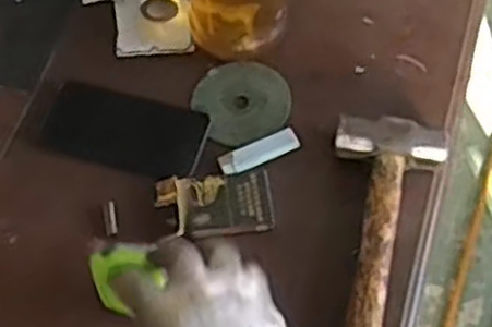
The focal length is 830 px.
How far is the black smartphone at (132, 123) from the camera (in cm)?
79.9
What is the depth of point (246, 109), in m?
0.802
